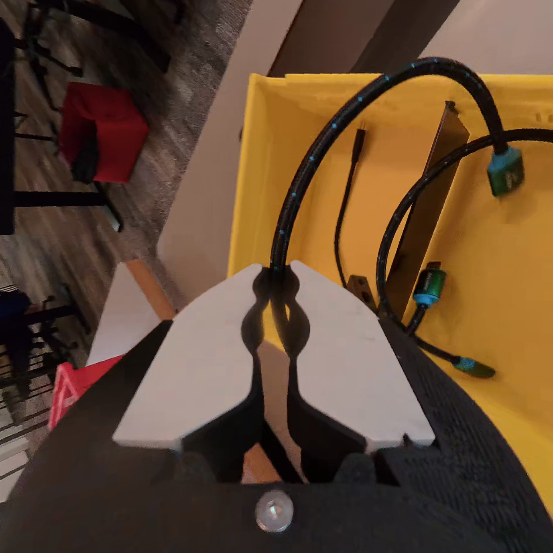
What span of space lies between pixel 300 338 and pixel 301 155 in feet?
0.848

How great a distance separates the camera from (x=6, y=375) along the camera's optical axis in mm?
3225

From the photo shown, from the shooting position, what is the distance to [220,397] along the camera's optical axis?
0.071 meters

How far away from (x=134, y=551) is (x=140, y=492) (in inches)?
0.39

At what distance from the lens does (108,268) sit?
7.886 feet

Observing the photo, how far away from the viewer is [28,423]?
3.864 meters

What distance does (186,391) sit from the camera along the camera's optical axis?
0.072m

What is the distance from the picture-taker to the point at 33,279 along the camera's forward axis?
371.1 centimetres

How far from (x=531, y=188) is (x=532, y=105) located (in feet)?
0.279

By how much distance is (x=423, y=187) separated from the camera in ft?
0.660

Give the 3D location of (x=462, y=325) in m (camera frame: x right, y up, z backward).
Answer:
(0.162, -0.044, -0.280)

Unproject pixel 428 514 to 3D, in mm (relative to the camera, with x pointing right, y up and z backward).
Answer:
(23, -37, -48)

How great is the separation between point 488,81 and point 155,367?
19.6 centimetres

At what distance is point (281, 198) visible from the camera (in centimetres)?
31.7

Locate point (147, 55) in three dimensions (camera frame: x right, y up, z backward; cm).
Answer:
(-61.2, 104.1, -158.4)

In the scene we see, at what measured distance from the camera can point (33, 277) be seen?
145.70 inches
